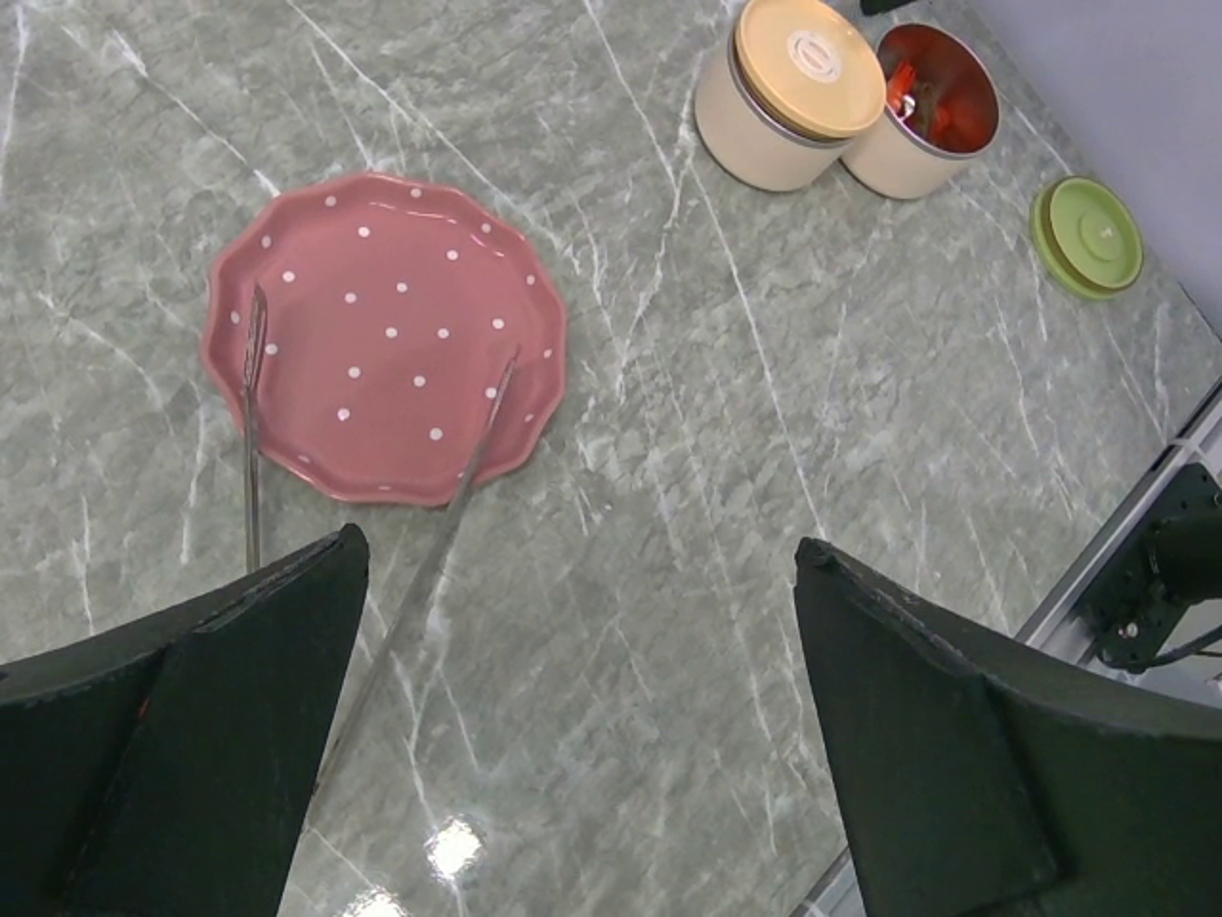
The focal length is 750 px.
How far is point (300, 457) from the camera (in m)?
0.393
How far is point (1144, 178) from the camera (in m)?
0.688
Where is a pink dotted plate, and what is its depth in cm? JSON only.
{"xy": [382, 335], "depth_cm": 42.5}
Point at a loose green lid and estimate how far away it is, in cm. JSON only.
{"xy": [1089, 234], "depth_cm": 63.8}
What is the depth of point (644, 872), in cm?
41.3
